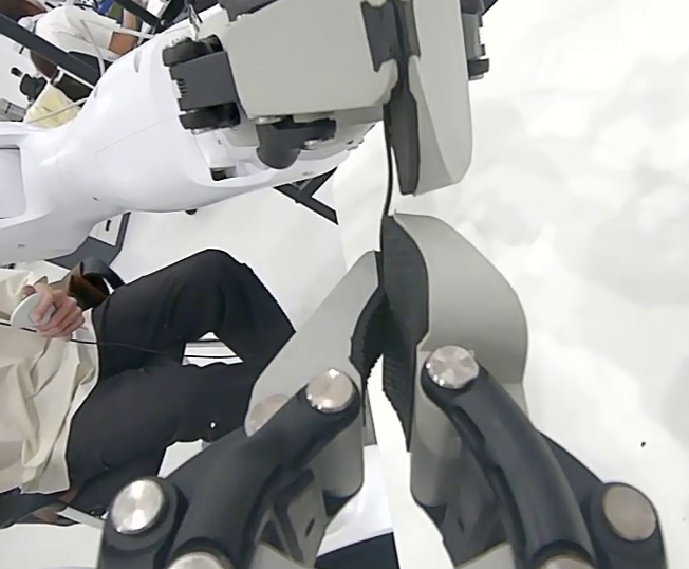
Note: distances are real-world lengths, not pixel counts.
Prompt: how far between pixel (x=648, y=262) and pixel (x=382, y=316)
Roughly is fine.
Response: That's roughly 20 cm.

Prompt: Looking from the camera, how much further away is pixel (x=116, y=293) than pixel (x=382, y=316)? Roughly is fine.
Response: Around 93 cm deeper.

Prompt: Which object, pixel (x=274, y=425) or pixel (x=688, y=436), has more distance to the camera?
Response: It would be pixel (x=688, y=436).

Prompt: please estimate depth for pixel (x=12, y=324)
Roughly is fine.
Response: 99 cm from the camera.

